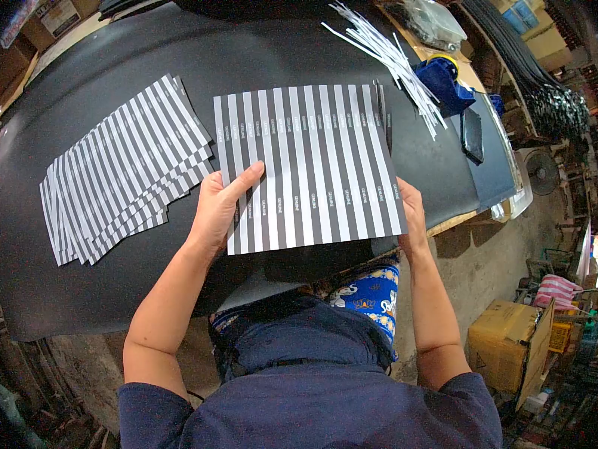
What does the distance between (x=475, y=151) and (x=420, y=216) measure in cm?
36.3

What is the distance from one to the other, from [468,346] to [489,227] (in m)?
1.002

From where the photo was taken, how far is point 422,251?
0.281m

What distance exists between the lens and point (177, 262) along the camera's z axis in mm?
251

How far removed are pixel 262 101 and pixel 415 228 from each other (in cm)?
25.2

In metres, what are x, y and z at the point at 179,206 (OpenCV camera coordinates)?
(-0.186, -0.028, 0.323)

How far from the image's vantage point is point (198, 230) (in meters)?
0.250

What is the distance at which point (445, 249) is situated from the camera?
1.293 metres

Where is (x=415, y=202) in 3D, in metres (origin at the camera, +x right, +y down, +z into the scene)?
(0.155, -0.029, 0.278)

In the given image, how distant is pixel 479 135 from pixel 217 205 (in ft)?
2.097

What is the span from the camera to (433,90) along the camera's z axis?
42.1cm

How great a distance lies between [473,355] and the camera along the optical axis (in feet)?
4.086

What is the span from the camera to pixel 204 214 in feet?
0.827

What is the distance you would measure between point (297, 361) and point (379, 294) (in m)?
0.249

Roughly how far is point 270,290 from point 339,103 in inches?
11.21

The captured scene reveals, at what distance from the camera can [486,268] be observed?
1377 millimetres

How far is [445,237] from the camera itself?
1312mm

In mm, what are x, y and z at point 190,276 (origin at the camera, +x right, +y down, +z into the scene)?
(-134, 65, 256)

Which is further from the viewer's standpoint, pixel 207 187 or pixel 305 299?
pixel 305 299
